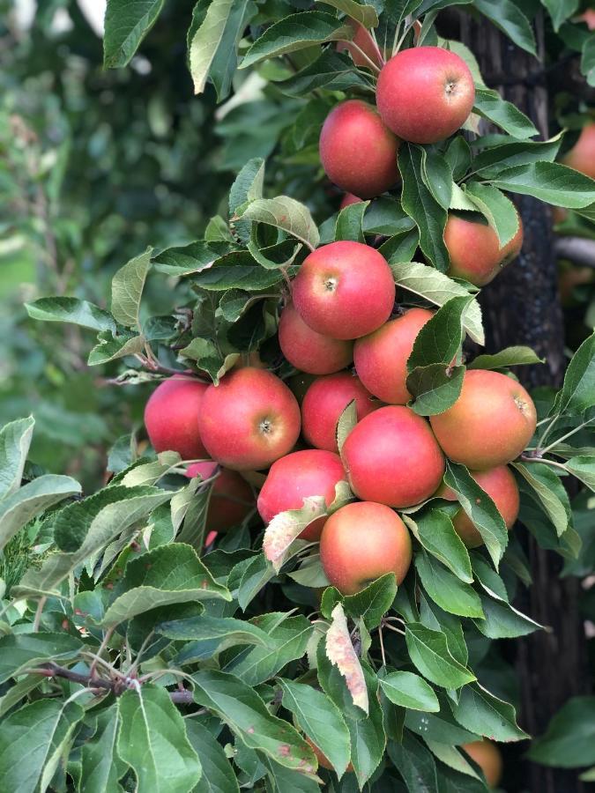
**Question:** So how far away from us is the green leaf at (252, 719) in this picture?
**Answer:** About 0.808 m from the camera.

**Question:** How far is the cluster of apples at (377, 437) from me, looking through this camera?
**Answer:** Its depth is about 0.895 m.

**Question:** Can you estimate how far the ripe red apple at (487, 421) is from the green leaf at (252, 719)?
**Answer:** They're about 0.254 m apart.

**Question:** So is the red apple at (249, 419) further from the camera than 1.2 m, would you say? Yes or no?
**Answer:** no

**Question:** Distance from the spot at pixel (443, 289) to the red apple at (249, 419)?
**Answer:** I'd say 0.165 m.

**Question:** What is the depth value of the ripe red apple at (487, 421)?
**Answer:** Looks like 0.891 m.

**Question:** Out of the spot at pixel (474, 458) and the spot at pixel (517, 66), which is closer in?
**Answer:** The spot at pixel (474, 458) is closer.

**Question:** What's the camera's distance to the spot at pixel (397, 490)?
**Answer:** Approximately 0.892 m.

